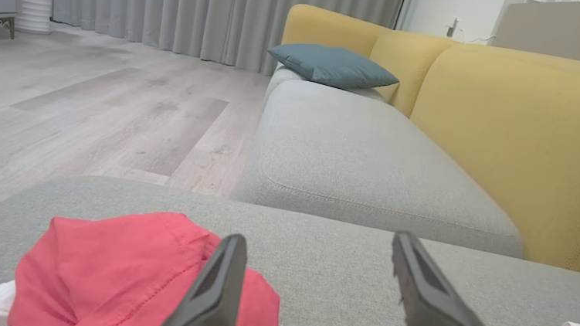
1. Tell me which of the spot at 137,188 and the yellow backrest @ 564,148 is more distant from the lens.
yellow backrest @ 564,148
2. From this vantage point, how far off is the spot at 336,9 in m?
3.60
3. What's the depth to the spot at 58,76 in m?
2.08
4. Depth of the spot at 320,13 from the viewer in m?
2.85
